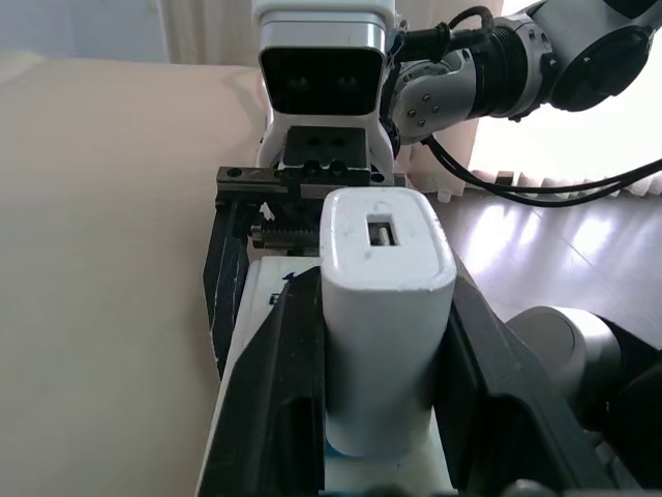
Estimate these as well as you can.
[request] Which of the white charger at x=386, y=312 or the surface at x=192, y=386 is the shorter distance from the camera?
[reply] the white charger at x=386, y=312
[request] Checking: how far is the surface at x=326, y=350 from my camera right now, in meters?
[reply] 0.072 m
[request] Can you tell how far the surface at x=288, y=310 is from the camera, in meters?
[reply] 0.074 m
[request] Guess how far the surface at x=275, y=269 is from the lens. Answer in meters.
[reply] 0.132 m
[request] Please verify whether the lens is less than 0.03 m from the surface at x=405, y=274. Answer yes or no.
[reply] no
[request] please estimate depth for the surface at x=303, y=62
Answer in meters.
[reply] 0.132 m
